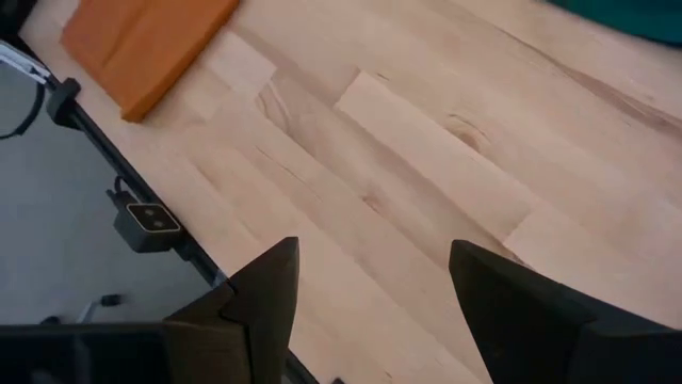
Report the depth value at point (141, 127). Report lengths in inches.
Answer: Somewhere near 16.3in.
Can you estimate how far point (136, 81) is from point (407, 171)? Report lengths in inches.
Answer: About 13.5in, straight-line.
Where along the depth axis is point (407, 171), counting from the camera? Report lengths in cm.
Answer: It's about 30.2cm away.
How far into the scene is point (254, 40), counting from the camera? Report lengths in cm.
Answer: Its depth is about 37.0cm.
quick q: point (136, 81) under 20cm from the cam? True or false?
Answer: False
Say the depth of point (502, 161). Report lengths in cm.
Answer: I'd estimate 27.7cm.
